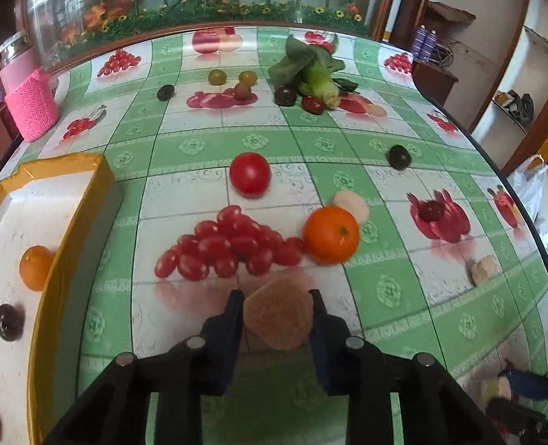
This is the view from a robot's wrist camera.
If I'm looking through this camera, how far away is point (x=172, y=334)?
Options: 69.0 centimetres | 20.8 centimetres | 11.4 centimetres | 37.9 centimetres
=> 11.4 centimetres
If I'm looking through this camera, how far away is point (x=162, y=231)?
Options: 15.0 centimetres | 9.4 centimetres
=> 15.0 centimetres
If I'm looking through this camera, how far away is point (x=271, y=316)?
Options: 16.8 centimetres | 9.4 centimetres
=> 9.4 centimetres
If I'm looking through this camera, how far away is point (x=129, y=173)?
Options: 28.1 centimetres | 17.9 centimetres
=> 17.9 centimetres
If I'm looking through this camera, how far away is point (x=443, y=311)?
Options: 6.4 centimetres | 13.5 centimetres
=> 13.5 centimetres
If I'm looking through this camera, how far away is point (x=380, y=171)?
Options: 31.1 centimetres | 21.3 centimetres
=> 21.3 centimetres
